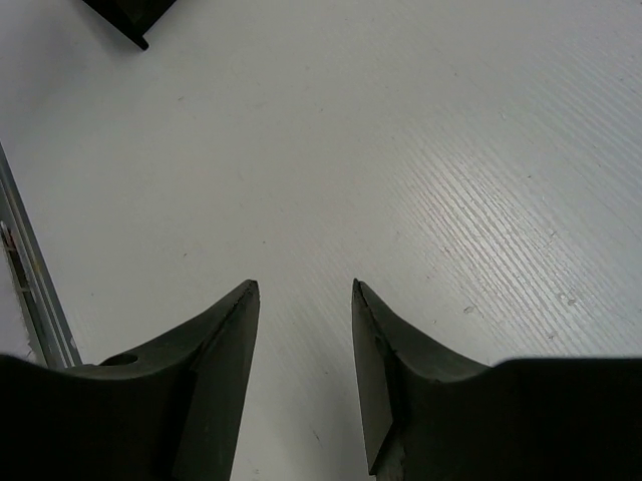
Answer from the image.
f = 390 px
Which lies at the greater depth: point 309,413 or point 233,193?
Point 233,193.
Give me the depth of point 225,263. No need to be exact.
12 in.
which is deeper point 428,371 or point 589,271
Point 589,271.
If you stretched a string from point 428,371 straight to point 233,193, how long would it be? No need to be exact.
11 in.
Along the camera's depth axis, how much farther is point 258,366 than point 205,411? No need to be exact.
8 in.
